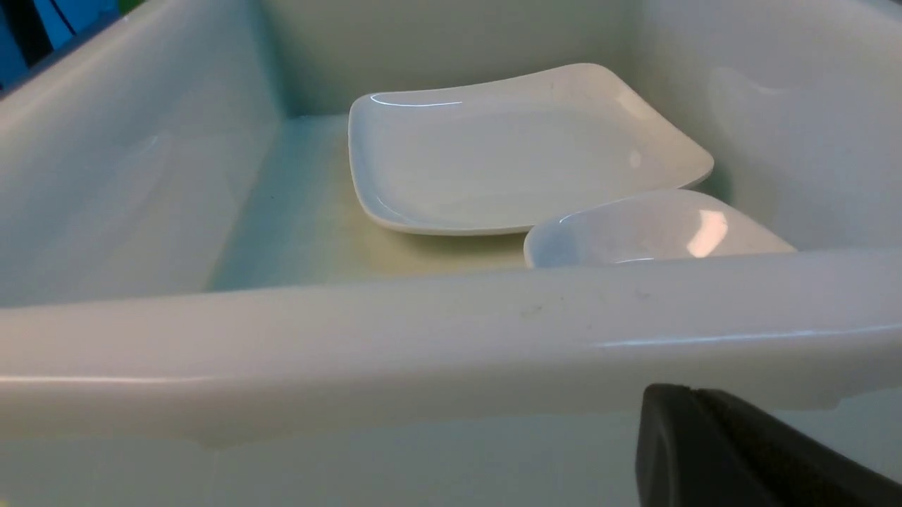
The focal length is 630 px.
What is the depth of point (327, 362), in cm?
13.2
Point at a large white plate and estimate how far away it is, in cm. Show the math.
Pixel: (490, 157)
Endpoints: (353, 176), (676, 128)
Apparent span = sqrt((676 - 353)^2 + (176 - 128)^2) = 327 px
Actual span: about 24.0 cm
Depth = focal length * actual span / apparent span = 630 * 24.0 / 327 = 46.2 cm
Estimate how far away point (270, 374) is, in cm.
13.1
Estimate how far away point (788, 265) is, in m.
0.141
